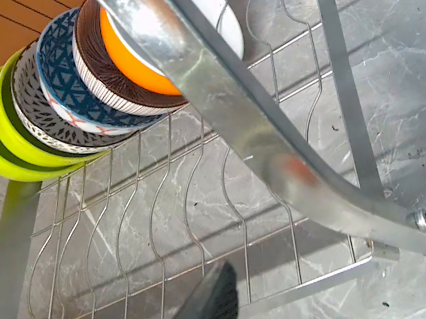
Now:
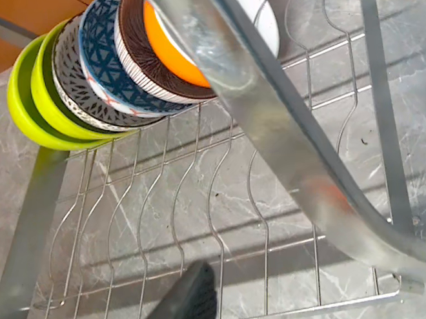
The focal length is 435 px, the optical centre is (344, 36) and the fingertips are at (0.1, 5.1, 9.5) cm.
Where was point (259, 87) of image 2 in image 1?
[199, 55]
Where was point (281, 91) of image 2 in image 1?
[226, 62]
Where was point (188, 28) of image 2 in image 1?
[122, 5]
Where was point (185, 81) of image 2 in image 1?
[152, 92]
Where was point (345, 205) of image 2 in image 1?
[311, 177]
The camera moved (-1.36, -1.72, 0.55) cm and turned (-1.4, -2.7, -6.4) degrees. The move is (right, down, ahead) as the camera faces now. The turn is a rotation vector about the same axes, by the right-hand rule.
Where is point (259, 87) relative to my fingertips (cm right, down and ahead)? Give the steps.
Match in image 1: (199, 55)
Lens distortion: small
Without the rotation = (199, 55) rotated by (1.4, 2.7, 6.4) degrees = (221, 29)
Parallax in y = 29 − 87 = -58 px
Pixels from centre = 29 − 36 = -7 px
Depth = (focal length × move down − pixels from centre × move ahead) / parallax = (435 × (-1.72) − (-7) × 0.55) / (-58) = (-748.2 − (-3.85)) / (-58) = -744.35 / (-58) = 12.8 cm
Right of the camera = (x − centre x) × depth / focal length = (259 − 344) × 12.8 / 435 = -2.5 cm
Down from the camera = (y − centre y) × depth / focal length = (87 − 36) × 12.8 / 435 = 1.5 cm
From the fingertips = (right, down, depth) − fingertips = (-2.5, 1.5, 12.8) − (0.1, 5.1, 9.5) = (-2.6, -3.6, 3.3) cm
Between the fingers? no
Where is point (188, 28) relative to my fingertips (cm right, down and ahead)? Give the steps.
Match in image 1: (122, 5)
Lens distortion: small
Without the rotation = (122, 5) rotated by (1.4, 2.7, 6.4) degrees = (152, -28)
Parallax in y = -28 − 28 = -56 px
Pixels from centre = -28 − 36 = -64 px
Depth = (focal length × move down − pixels from centre × move ahead) / parallax = (435 × (-1.72) − (-64) × 0.55) / (-56) = (-748.2 − (-35.2)) / (-56) = -713 / (-56) = 12.7 cm
Right of the camera = (x − centre x) × depth / focal length = (188 − 344) × 12.7 / 435 = -4.6 cm
Down from the camera = (y − centre y) × depth / focal length = (28 − 36) × 12.7 / 435 = -0.2 cm
From the fingertips = (right, down, depth) − fingertips = (-4.6, -0.2, 12.7) − (0.1, 5.1, 9.5) = (-4.7, -5.3, 3.2) cm
Between the fingers? no
